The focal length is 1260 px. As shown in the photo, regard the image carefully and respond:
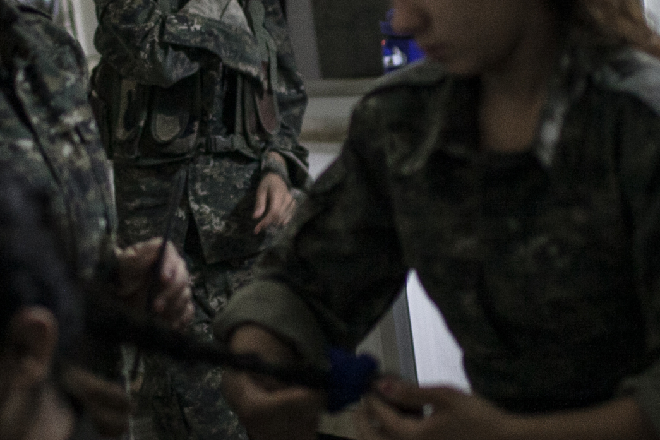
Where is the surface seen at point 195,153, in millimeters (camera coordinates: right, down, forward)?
(-286, -141, 2679)

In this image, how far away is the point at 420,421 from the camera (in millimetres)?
1025

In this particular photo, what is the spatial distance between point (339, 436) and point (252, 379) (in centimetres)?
172

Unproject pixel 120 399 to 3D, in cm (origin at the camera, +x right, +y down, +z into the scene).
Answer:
(-19, 16, 113)

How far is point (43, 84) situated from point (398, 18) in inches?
20.6

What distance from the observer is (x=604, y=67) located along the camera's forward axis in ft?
3.47

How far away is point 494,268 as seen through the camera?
1100mm

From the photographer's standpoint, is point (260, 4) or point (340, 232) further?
point (260, 4)

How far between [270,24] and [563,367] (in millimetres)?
1761

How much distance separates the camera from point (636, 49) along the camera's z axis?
1077mm

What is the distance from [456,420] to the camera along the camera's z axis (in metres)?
1.01

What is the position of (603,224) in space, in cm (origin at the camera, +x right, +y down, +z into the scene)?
(23, 0, 105)

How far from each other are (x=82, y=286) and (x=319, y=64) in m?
3.03

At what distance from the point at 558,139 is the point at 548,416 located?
0.23 metres

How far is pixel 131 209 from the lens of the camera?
273 cm

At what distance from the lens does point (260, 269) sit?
127 centimetres

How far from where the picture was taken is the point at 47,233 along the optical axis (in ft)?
3.32

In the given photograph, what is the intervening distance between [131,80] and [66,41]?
3.70ft

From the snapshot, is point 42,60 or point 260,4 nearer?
point 42,60

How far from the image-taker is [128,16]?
2.55 m
